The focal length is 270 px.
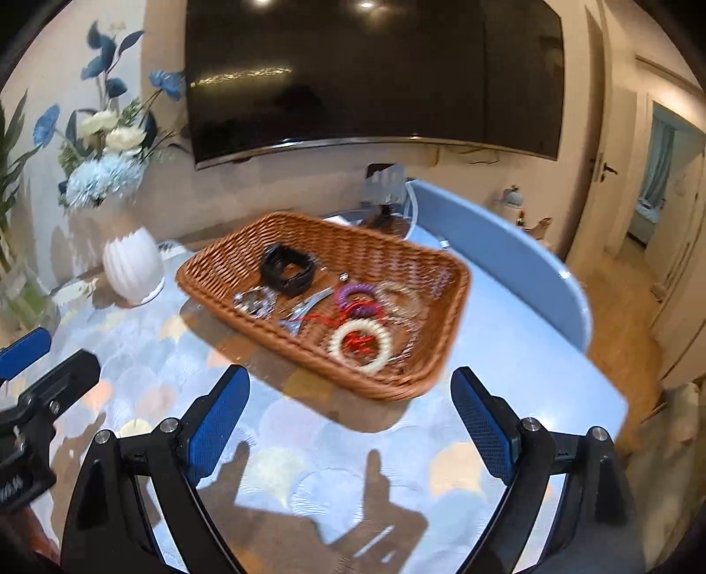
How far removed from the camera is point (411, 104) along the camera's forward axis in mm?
355

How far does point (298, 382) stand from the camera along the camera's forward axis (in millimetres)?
236

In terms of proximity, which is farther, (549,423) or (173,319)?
(173,319)

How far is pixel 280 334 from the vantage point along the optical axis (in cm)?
19.9

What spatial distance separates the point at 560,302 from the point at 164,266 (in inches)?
23.26

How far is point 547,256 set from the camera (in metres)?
0.278

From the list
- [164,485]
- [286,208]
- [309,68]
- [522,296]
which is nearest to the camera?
[164,485]

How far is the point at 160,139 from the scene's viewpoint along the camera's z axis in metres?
0.282

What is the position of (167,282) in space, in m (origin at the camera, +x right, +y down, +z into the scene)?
(-0.292, -0.018, 0.357)

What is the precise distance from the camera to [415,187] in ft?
1.541

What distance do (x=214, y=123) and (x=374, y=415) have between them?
373 millimetres

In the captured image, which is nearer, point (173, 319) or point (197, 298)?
point (197, 298)

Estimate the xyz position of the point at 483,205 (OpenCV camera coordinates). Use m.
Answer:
(0.402, -0.268, 0.731)

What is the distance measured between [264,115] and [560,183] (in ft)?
4.113

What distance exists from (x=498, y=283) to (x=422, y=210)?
202 millimetres

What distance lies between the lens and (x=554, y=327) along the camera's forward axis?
0.935ft

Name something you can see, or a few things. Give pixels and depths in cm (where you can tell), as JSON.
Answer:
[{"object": "white ribbed vase", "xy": [133, 270], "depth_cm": 27.9}, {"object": "black band", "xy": [288, 268]}, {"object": "cream coil ring", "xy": [363, 342]}, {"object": "brown wicker basket", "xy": [212, 283]}]

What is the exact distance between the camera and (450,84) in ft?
1.159
